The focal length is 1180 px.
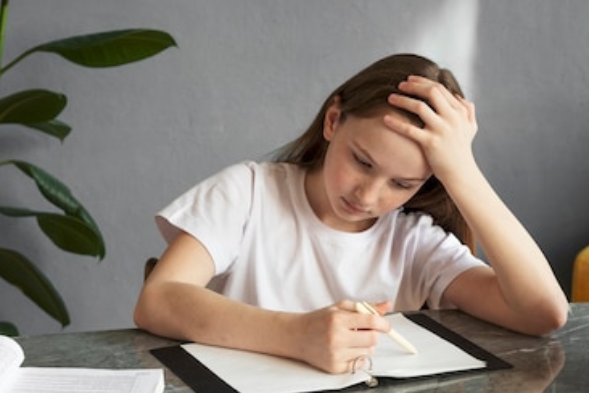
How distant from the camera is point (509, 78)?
10.2ft

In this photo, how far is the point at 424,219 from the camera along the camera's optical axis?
6.53 ft

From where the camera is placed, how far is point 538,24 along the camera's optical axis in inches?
122

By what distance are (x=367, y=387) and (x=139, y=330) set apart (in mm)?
372

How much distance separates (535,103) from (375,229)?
1348 millimetres

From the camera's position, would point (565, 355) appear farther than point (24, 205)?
No

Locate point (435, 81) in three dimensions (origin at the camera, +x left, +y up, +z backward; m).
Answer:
(-0.22, 0.18, -1.82)

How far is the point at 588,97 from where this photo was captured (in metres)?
3.19

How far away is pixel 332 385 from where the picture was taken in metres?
1.41

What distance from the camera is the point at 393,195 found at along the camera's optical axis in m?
1.76

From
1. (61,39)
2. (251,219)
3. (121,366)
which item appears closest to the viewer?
(121,366)

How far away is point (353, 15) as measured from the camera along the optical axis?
9.74 feet

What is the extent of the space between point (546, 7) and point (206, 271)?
1.63m

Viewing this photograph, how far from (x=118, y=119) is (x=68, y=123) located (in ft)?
0.38

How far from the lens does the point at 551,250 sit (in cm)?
328

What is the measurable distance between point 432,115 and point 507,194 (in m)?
1.54

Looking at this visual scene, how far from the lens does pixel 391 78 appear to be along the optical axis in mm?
1805

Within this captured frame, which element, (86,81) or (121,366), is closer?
(121,366)

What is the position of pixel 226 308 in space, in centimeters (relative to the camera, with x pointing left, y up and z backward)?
(9, -15, -158)

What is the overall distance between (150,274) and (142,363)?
273mm

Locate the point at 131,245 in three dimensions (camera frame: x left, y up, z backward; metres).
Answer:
(0.40, -0.12, -2.94)

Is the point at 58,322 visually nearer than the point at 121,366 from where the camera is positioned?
No

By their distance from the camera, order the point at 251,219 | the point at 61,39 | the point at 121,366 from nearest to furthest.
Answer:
the point at 121,366, the point at 251,219, the point at 61,39
